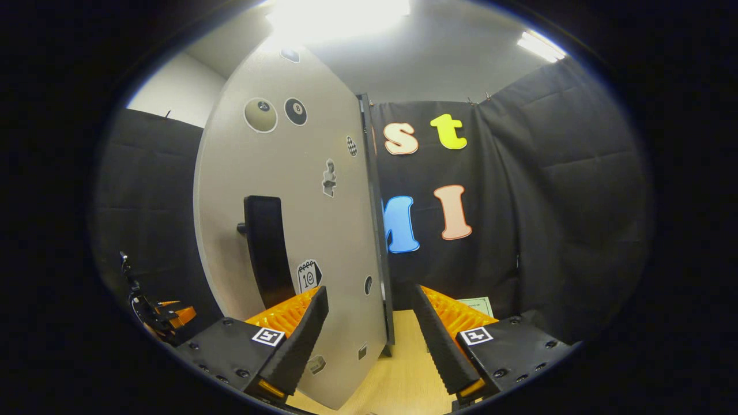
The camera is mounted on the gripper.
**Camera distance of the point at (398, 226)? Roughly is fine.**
approx. 920mm

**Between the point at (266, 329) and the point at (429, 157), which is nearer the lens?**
the point at (266, 329)

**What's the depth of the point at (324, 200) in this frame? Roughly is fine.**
approx. 266mm

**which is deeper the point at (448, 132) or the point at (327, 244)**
the point at (448, 132)

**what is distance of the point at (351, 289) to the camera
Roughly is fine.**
approx. 299mm

